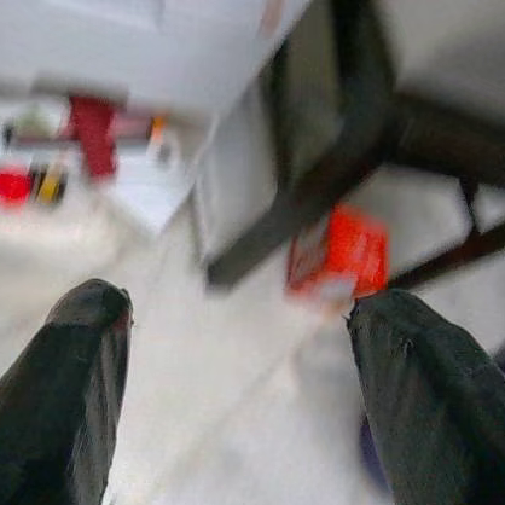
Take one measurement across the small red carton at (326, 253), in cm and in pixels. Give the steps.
True size ≈ 15.6 cm
Endpoints: (290, 253), (387, 253)
Size in the image = 387 − 290 = 97 px
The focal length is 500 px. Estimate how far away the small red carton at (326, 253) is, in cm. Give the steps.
Depth = focal length × true size ÷ size in the image = 500 × 15.6 ÷ 97 = 80.4 cm
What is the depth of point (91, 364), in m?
0.069
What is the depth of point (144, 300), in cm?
74.1
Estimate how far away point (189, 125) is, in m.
0.736
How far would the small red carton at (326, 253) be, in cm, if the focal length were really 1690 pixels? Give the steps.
Depth = focal length × true size ÷ size in the image = 1690 × 15.6 ÷ 97 = 271.8 cm
